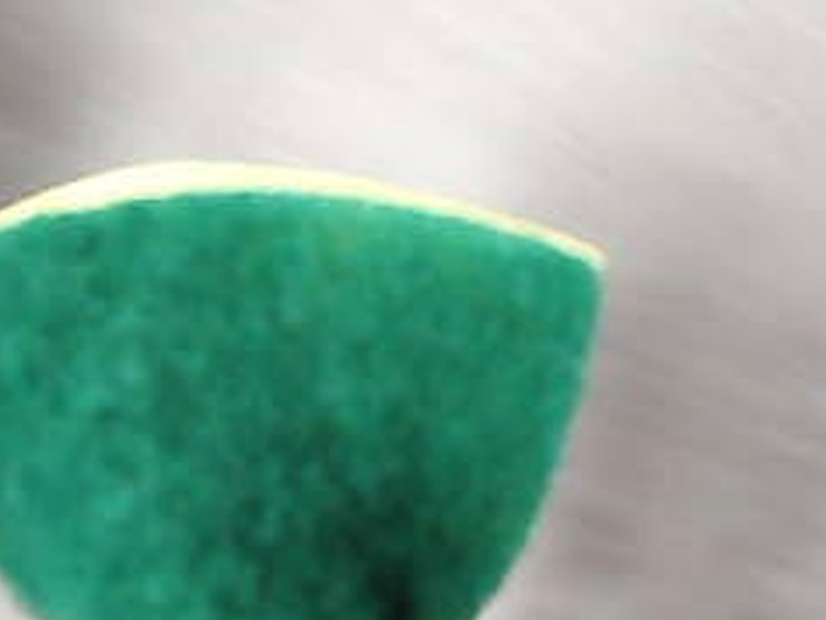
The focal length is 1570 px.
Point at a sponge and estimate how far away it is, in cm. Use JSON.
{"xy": [239, 415], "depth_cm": 11.2}
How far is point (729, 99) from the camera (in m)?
0.227
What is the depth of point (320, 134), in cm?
23.9
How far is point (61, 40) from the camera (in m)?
0.250
